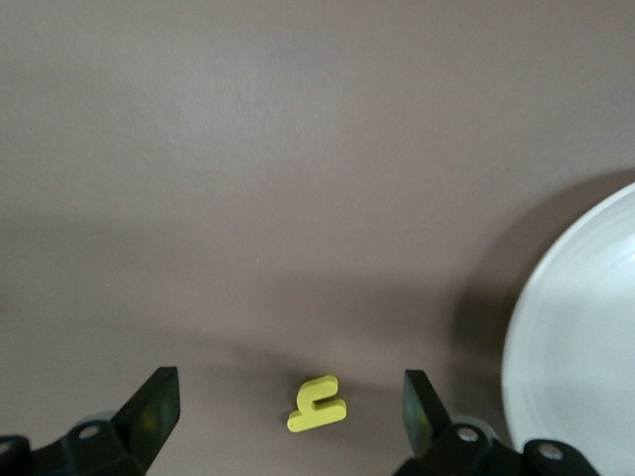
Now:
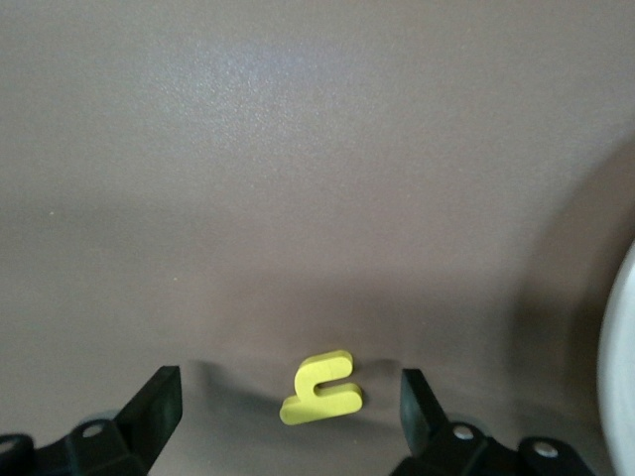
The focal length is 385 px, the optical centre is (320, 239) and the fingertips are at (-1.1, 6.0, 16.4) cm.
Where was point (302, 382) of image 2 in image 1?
[302, 400]
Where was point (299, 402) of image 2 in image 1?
[300, 415]
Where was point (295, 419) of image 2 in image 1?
[299, 428]
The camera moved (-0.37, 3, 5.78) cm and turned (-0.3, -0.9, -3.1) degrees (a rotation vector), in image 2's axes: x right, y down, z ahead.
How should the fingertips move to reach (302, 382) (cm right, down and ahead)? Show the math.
In image 1: (302, 400)
Lens distortion: small, but the parallax is too slight for a reliable depth
Depth by eye ≈ 15.2 cm
Right of the camera = (x - centre x) × depth / focal length = (302 - 320) × 15.2 / 385 = -0.7 cm
Down from the camera = (y - centre y) × depth / focal length = (382 - 239) × 15.2 / 385 = 5.6 cm
Offset = (right, down, depth) - fingertips = (-0.7, 5.6, 15.2) - (-1.1, 6.0, 16.4) = (0.4, -0.4, -1.2) cm
Between the fingers? yes
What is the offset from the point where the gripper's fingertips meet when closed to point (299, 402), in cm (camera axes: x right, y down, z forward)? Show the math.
In image 1: (300, 415)
Lens distortion: small
Corrected for the turn = (300, 415) rotated by (0.3, 0.9, 3.1) degrees = (297, 411)
Shift in y = 411 - 402 = 9 px, too small to triangulate
Depth by eye ≈ 15.3 cm
Right of the camera = (x - centre x) × depth / focal length = (299 - 320) × 15.3 / 385 = -0.8 cm
Down from the camera = (y - centre y) × depth / focal length = (402 - 239) × 15.3 / 385 = 6.5 cm
Offset = (right, down, depth) - fingertips = (-0.8, 6.5, 15.3) - (-1.1, 6.0, 16.4) = (0.3, 0.5, -1.1) cm
Between the fingers? yes
